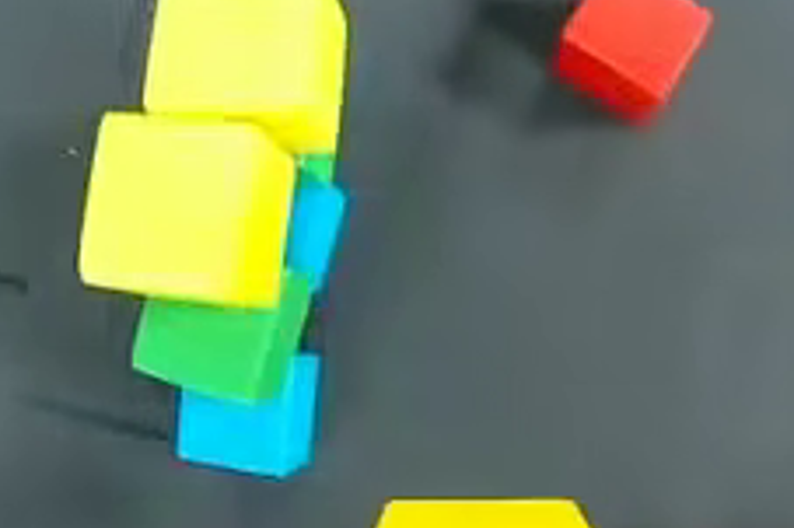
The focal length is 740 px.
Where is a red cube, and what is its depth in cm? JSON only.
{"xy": [631, 43], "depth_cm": 17.9}
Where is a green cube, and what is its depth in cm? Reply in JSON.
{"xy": [194, 344], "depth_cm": 14.5}
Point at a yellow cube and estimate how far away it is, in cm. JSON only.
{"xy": [250, 26], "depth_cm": 11.8}
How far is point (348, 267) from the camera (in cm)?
20.6
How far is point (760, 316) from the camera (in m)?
0.21
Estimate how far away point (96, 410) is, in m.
0.20
